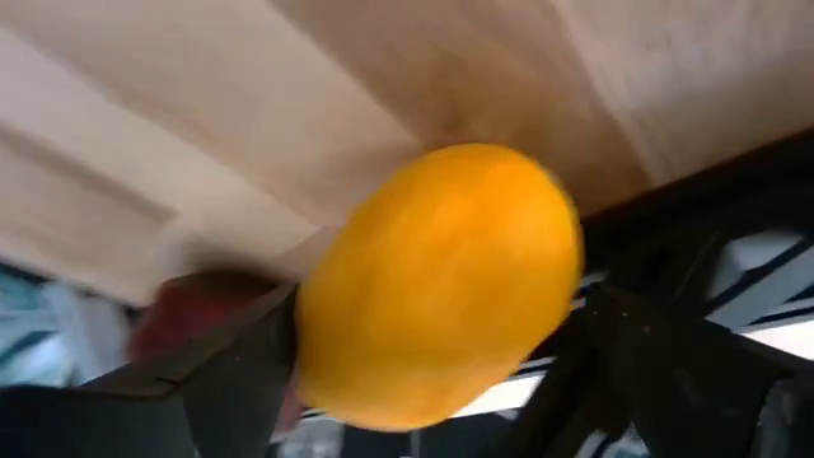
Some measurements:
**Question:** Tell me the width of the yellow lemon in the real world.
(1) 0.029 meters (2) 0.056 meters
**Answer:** 2

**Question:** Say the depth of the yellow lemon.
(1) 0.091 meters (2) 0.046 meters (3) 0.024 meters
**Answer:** 1

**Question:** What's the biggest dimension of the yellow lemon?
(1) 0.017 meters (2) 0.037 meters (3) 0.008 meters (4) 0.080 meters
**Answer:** 4

